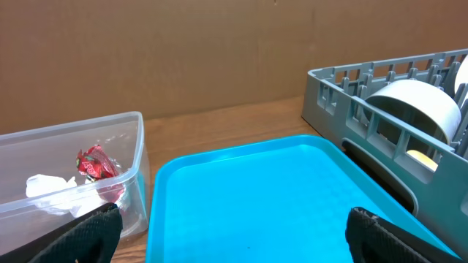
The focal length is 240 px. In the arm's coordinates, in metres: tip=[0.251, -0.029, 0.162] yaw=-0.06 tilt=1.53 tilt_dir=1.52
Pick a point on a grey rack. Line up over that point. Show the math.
Grey rack: at (436, 208)
Spot straight below the gripper: below the image
Offset right in the image ≈ 0.210 m
Offset up in the image ≈ 0.119 m
Image right, in the arm's axes = (cos(yaw), sin(yaw)) = (cos(-0.06), sin(-0.06)) = (0.998, -0.060)
Image up, in the arm's axes = (-sin(yaw), cos(yaw)) = (0.060, 0.998)
Move = offset right × image right + offset up × image up = 0.210 × (0.998, -0.060) + 0.119 × (0.060, 0.998) = (0.217, 0.106) m
Target = tip + move = (0.251, -0.029) + (0.217, 0.106) = (0.468, 0.077) m
Distance to move = √(0.217² + 0.106²) = 0.242 m
Lined up before moving (within 0.02 m)? 0.242 ≥ 0.02, so no
